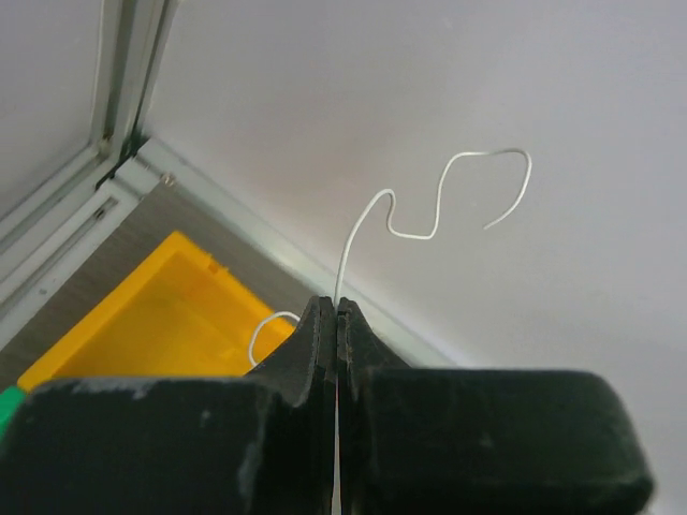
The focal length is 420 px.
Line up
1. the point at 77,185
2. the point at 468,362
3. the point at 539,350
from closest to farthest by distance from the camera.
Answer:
the point at 77,185 < the point at 539,350 < the point at 468,362

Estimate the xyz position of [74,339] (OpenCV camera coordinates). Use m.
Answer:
(-0.146, 0.043, 0.225)

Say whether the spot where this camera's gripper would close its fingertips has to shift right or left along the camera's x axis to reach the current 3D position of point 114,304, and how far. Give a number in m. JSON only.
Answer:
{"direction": "left", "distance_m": 0.130}

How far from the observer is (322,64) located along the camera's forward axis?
0.851 ft

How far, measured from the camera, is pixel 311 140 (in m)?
0.312

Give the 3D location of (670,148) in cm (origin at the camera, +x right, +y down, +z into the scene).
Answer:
(16.9, -5.8, 21.6)

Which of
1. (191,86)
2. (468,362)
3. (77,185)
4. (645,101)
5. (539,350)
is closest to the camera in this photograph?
(645,101)

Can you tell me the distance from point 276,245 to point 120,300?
0.185m

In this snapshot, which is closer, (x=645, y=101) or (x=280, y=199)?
(x=645, y=101)

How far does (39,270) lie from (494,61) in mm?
340

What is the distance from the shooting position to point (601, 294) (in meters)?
0.317

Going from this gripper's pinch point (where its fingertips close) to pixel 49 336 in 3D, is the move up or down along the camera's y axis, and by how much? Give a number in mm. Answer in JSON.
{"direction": "down", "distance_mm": 34}

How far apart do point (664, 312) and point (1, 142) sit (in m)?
0.456

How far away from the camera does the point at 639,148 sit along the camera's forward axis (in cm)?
22.3

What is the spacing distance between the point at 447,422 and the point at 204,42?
0.312 metres

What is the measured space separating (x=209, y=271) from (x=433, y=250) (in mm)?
181

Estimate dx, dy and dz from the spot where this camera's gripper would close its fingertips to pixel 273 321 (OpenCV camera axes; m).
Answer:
(-0.046, 0.024, 0.143)

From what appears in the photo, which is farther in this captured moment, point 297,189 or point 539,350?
point 539,350

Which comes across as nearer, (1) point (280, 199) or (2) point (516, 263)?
(2) point (516, 263)

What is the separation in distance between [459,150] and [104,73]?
0.250 m

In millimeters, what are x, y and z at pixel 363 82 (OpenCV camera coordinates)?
(11, -109, 257)

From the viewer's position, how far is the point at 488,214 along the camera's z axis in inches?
11.81

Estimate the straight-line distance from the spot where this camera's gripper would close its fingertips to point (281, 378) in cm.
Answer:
6.9

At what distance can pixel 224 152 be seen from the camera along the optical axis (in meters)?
0.364

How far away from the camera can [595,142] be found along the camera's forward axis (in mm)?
229

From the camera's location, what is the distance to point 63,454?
3.1 cm

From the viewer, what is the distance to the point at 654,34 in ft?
0.600
